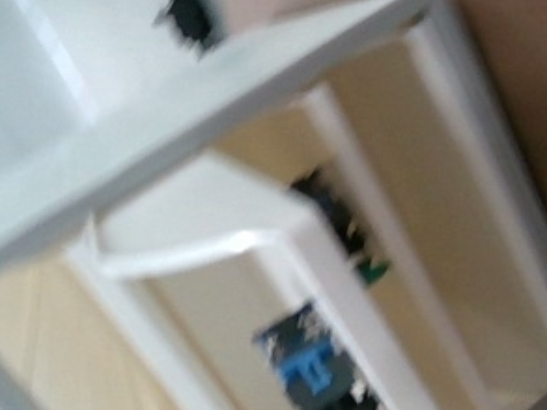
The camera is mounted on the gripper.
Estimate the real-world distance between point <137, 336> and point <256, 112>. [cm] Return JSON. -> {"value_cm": 12.1}
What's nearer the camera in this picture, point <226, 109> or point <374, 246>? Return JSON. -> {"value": "point <226, 109>"}
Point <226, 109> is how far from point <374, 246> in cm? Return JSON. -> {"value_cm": 14.6}
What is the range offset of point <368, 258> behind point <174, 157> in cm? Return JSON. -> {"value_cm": 9.6}
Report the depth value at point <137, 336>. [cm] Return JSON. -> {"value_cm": 35.4}
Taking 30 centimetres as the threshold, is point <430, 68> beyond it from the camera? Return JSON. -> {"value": true}
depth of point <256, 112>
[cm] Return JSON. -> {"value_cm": 34.5}
